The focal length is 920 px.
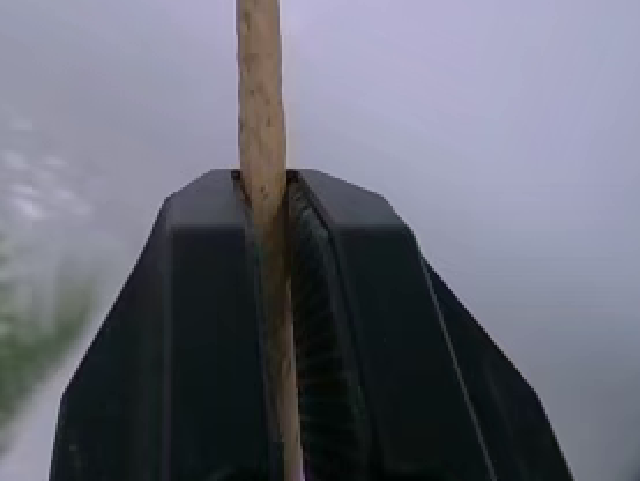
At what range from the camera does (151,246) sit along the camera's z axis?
0.078m

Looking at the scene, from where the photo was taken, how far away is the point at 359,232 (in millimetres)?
80

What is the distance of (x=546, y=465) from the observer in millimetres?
69

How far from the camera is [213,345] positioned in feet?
0.222

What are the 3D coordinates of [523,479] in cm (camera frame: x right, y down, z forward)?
(1.4, 1.6, 6.8)

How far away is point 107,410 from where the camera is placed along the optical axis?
2.58 inches

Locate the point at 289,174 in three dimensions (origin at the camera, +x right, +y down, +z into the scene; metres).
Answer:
(-0.003, -0.007, 0.097)

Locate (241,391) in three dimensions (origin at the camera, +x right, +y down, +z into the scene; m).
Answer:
(-0.006, 0.010, 0.066)

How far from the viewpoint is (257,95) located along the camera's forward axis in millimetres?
102

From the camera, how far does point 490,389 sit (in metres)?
0.072

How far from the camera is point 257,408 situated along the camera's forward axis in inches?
2.56

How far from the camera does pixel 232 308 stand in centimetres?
7.0
